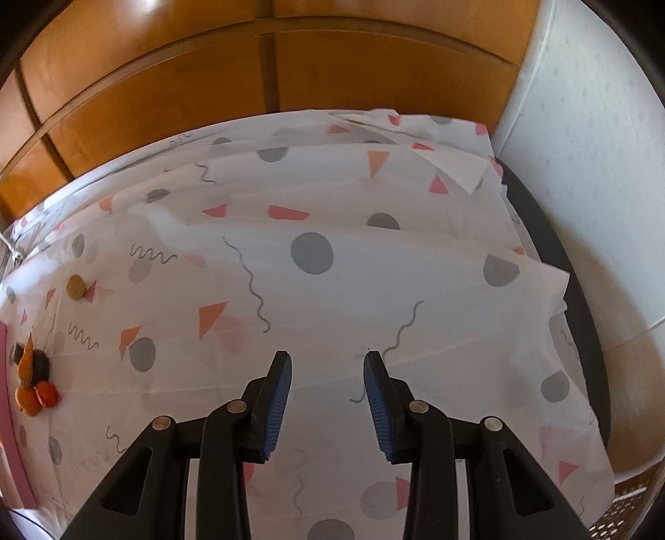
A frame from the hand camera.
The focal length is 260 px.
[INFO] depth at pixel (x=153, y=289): 19 cm
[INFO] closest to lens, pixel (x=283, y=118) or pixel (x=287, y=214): pixel (x=287, y=214)
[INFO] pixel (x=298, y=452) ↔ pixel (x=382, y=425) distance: 10 cm
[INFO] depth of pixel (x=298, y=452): 14 cm
